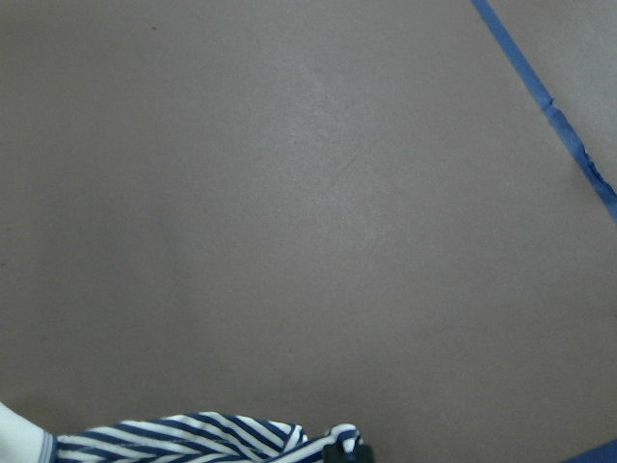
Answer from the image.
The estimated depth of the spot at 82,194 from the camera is 259 millimetres.
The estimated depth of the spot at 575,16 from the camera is 300 millimetres.
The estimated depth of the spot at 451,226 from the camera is 246 millimetres.
